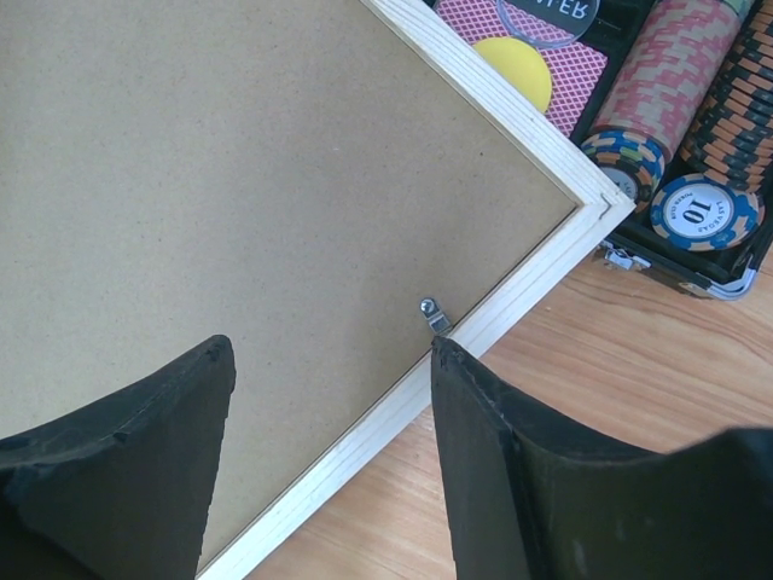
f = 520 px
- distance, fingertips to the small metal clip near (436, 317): 0.091 m
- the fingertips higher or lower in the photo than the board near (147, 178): lower
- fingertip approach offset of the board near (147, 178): 0.116 m
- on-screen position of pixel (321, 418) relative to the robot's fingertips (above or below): below
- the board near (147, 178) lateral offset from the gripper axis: 0.090 m to the left
